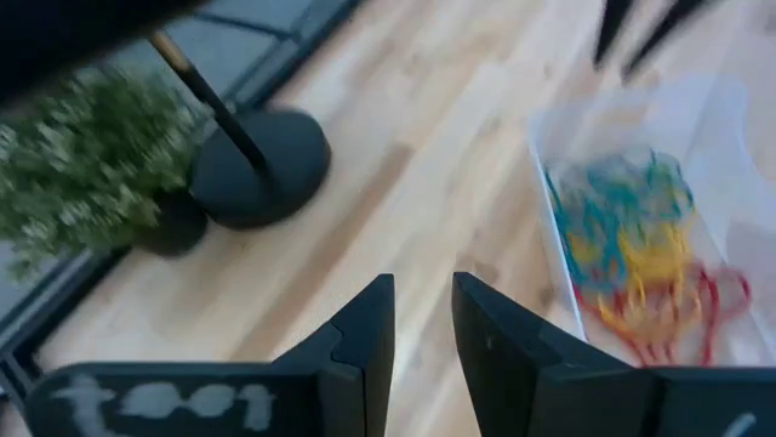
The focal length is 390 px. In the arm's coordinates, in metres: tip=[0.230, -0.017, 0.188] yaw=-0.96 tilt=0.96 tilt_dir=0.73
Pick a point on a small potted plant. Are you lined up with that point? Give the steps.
Small potted plant: pixel (98, 145)
Going straight down, the gripper lands at: (458, 409)
Offset right in the image ≈ -0.221 m
Offset up in the image ≈ 0.147 m
Image right, in the arm's axes = (cos(yaw), sin(yaw)) = (cos(-0.96), sin(-0.96)) = (0.574, -0.819)
Image up, in the arm's axes = (-sin(yaw), cos(yaw)) = (0.819, 0.574)
Move = offset right * image right + offset up * image up = -0.221 * (0.574, -0.819) + 0.147 * (0.819, 0.574) = (-0.006, 0.265) m
New position = tip + move = (0.230, -0.017) + (-0.006, 0.265) = (0.224, 0.248) m
Distance to move = sqrt((-0.006)^2 + 0.265^2) = 0.265 m
Lined up (within 0.02 m)? 0.265 >= 0.02, so no
